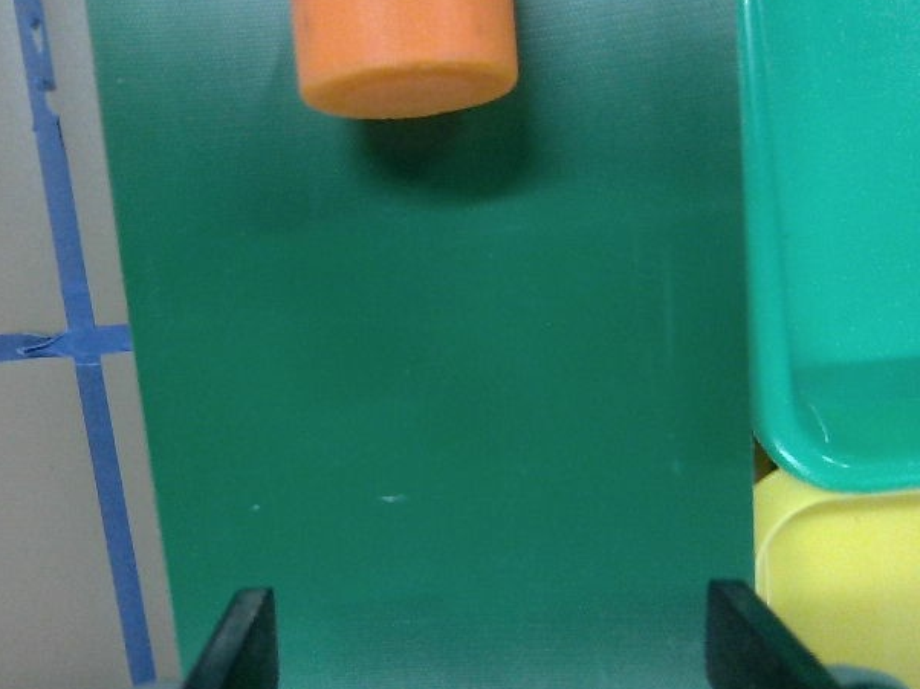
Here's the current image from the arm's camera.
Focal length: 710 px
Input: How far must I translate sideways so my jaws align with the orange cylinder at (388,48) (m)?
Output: Looks like 0.020 meters left.
